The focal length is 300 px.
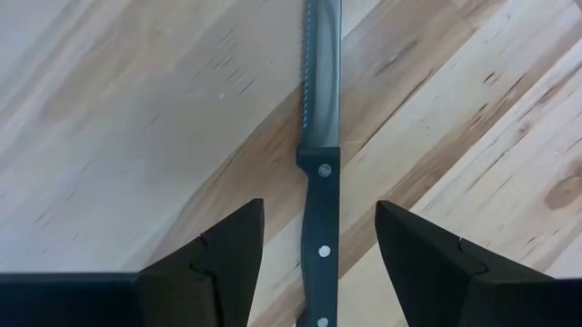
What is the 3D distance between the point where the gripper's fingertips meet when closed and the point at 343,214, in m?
0.05

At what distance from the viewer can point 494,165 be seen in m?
0.17

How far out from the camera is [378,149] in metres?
0.15

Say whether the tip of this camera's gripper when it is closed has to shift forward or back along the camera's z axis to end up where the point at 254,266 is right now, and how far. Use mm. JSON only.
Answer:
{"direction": "back", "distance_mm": 19}

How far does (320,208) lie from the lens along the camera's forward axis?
141mm

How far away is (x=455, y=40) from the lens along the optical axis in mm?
147

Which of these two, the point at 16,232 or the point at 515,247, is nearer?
the point at 16,232

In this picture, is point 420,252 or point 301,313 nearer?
point 420,252

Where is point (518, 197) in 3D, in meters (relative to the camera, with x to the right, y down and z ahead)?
(0.133, 0.018, 0.172)

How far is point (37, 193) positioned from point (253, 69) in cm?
11.2

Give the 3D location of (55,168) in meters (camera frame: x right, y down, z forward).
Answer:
(-0.106, 0.001, 0.130)

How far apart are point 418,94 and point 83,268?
18.7cm

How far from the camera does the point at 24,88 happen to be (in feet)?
0.40

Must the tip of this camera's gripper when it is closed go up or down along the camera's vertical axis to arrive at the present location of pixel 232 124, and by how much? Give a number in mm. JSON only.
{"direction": "up", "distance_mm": 39}

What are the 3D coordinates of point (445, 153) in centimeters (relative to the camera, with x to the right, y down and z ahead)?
(8.2, -0.7, 15.9)

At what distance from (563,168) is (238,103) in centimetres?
19.2

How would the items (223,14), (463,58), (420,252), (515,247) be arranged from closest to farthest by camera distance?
1. (420,252)
2. (223,14)
3. (463,58)
4. (515,247)

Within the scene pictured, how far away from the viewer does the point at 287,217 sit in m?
0.15

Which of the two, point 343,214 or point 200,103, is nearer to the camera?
point 200,103

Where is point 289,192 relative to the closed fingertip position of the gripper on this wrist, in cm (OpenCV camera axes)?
(-1.2, -0.6, 4.0)

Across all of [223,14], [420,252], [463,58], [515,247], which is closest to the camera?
[420,252]

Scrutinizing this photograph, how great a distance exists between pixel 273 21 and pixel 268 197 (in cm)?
8.3

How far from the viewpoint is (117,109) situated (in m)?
0.13

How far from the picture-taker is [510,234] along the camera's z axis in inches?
6.97

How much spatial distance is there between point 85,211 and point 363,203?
5.34 inches

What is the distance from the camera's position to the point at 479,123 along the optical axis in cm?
15.8

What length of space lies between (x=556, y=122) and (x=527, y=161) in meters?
0.03
